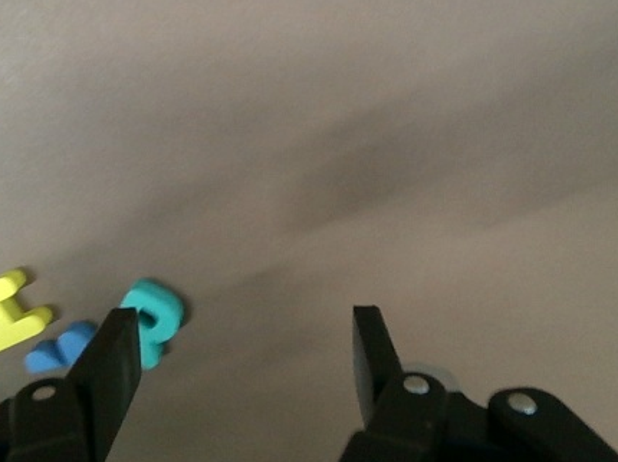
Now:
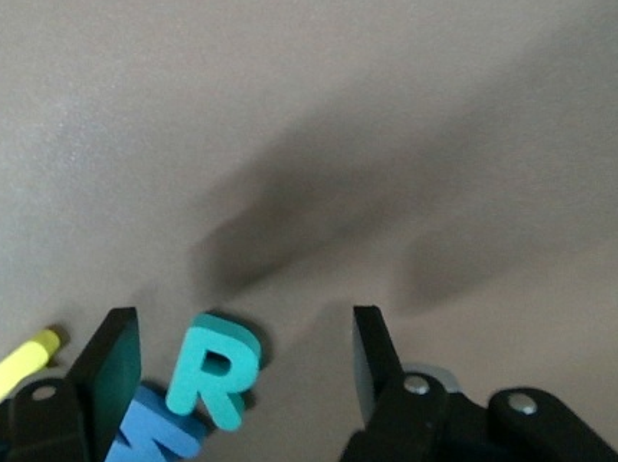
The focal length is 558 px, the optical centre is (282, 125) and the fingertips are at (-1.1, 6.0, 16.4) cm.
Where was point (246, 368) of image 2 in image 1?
[168, 325]
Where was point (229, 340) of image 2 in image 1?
[159, 304]
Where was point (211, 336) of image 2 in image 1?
[146, 299]
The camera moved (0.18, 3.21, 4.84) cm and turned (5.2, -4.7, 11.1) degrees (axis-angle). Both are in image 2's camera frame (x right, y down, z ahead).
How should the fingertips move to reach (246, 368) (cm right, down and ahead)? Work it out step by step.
In image 1: (168, 325)
Lens distortion: small
With the camera's turn undone = (168, 325) rotated by (-5.2, 4.7, -11.1) degrees = (258, 396)
Shift in y = 396 - 368 = 28 px
Pixels from centre = 396 - 125 = 271 px
Depth = (focal length · move down - pixels from centre · move ahead) / shift = (558 · 3.21 - 271 · 4.84) / 28 = (1791.18 - 1311.64) / 28 = 479.54 / 28 = 17.1 cm
Right of the camera = (x - centre x) · depth / focal length = (246 - 282) · 17.1 / 558 = -1.1 cm
Down from the camera = (y - centre y) · depth / focal length = (368 - 125) · 17.1 / 558 = 7.4 cm
Offset = (right, down, depth) - fingertips = (-1.1, 7.4, 17.1) - (-1.1, 6.0, 16.4) = (0.0, 1.4, 0.7) cm
Between the fingers? maybe
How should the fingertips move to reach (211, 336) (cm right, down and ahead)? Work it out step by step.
In image 1: (146, 299)
Lens distortion: small
With the camera's turn undone = (146, 299) rotated by (-5.2, 4.7, -11.1) degrees = (231, 372)
Shift in y = 372 - 336 = 36 px
Pixels from centre = 372 - 125 = 247 px
Depth = (focal length · move down - pixels from centre · move ahead) / shift = (558 · 3.21 - 247 · 4.84) / 36 = (1791.18 - 1195.48) / 36 = 595.7 / 36 = 16.5 cm
Right of the camera = (x - centre x) · depth / focal length = (211 - 282) · 16.5 / 558 = -2.1 cm
Down from the camera = (y - centre y) · depth / focal length = (336 - 125) · 16.5 / 558 = 6.2 cm
Offset = (right, down, depth) - fingertips = (-2.1, 6.2, 16.5) - (-1.1, 6.0, 16.4) = (-1.0, 0.2, 0.1) cm
Between the fingers? yes
